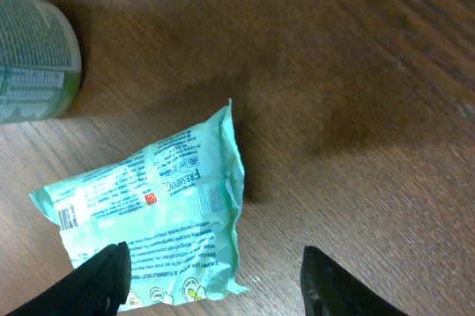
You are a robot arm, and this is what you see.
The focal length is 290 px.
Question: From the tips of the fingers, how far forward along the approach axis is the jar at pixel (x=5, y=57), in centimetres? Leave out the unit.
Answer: 4.9

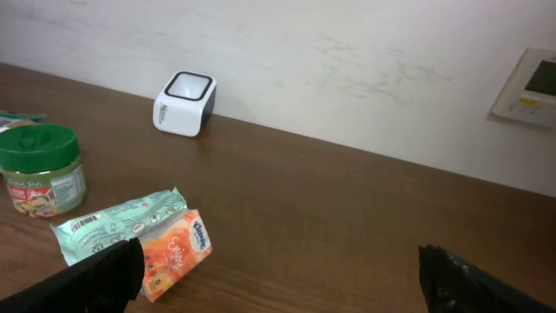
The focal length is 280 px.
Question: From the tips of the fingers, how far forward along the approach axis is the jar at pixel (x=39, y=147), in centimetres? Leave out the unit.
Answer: 18.2

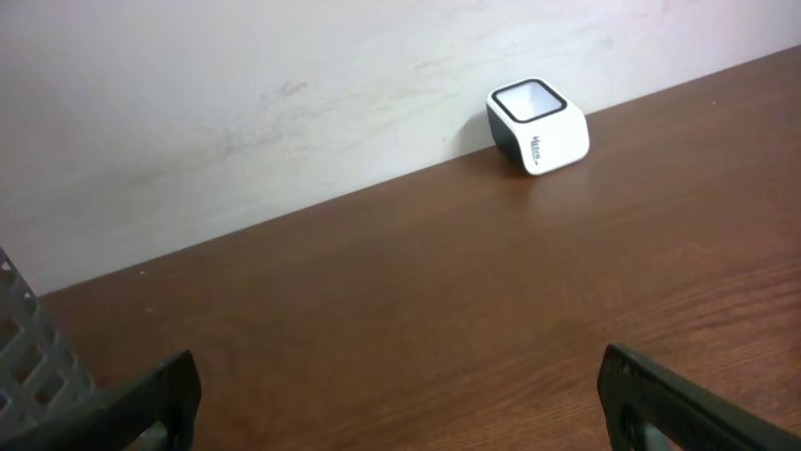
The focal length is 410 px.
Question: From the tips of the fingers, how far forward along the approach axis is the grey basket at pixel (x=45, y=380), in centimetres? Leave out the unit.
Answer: 10.7

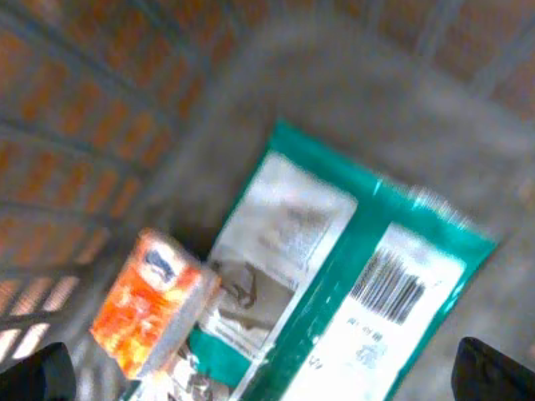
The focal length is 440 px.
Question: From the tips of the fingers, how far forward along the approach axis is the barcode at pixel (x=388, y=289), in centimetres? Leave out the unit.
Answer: 13.2

